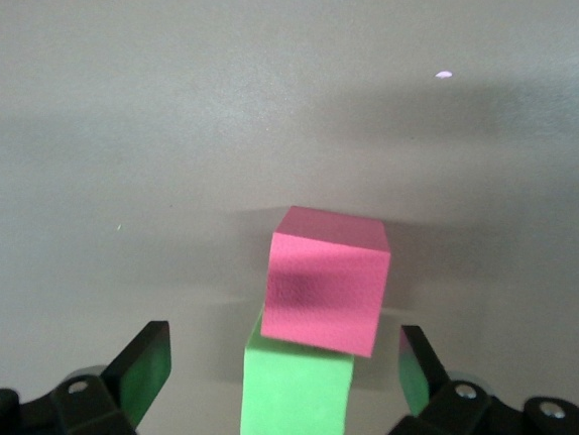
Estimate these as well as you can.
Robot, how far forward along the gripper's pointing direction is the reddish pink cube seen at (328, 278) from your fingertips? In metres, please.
0.037 m
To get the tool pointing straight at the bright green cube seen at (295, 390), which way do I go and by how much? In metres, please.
0.002 m to the right; 0.049 m down
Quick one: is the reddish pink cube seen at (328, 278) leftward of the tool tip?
no
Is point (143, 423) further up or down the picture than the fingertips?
down
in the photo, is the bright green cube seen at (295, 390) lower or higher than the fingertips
lower
